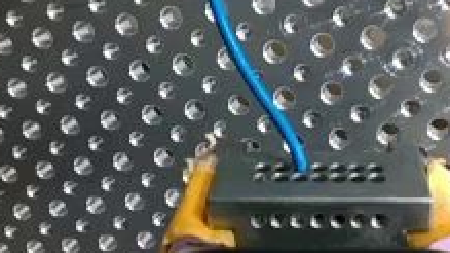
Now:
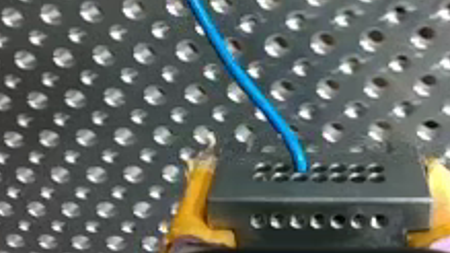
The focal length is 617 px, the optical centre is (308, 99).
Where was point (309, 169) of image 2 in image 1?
on the gripper
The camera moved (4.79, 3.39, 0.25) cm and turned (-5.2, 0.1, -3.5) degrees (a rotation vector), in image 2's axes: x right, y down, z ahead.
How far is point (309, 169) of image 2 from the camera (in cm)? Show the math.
Match in image 1: it moves with the camera, so can't triangulate
Depth: about 12.2 cm
